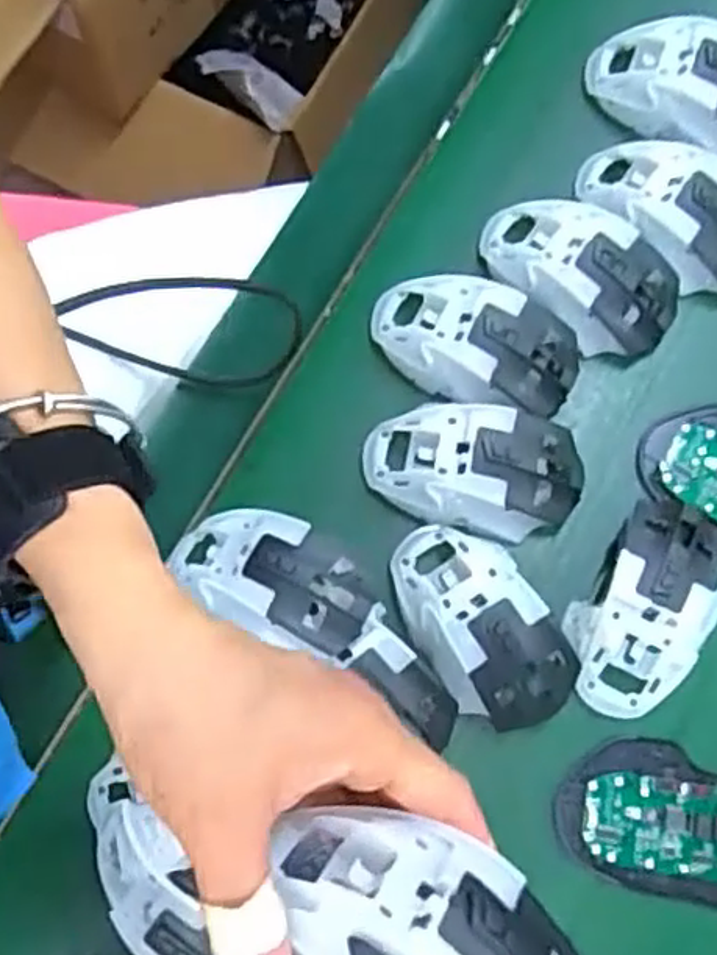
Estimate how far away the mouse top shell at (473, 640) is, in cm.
50.5
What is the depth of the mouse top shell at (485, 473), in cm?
52.4
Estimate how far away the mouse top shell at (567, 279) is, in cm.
55.0
